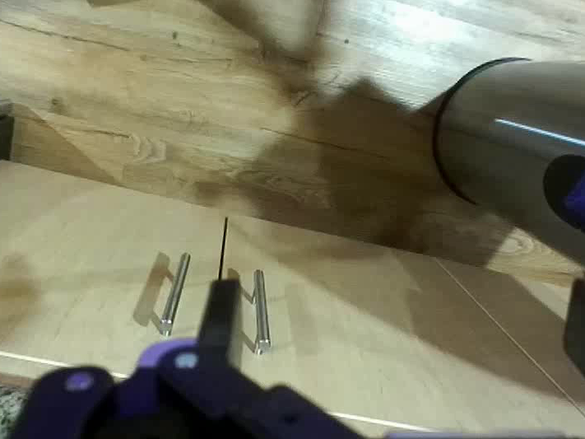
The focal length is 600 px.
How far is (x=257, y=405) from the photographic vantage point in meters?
0.094

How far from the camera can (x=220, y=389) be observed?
0.105 metres

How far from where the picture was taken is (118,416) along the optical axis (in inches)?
4.24

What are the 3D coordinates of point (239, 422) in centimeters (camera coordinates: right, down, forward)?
(-0.8, 3.0, 9.0)

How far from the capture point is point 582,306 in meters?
0.153

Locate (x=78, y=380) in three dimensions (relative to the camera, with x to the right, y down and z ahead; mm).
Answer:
(-38, 28, 105)

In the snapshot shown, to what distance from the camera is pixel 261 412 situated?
0.092 m

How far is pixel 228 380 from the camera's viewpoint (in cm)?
10.8

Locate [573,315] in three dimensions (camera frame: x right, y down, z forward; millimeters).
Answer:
(74, 25, 158)

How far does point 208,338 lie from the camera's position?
0.414 feet

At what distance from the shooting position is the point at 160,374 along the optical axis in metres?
0.110

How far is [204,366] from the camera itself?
0.113 meters
